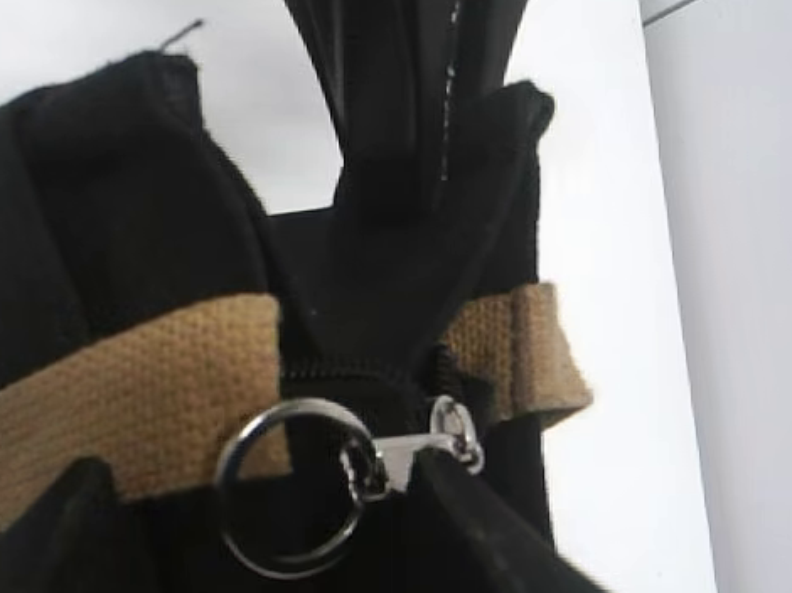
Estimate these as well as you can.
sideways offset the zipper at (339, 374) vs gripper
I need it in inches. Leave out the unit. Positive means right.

0.4

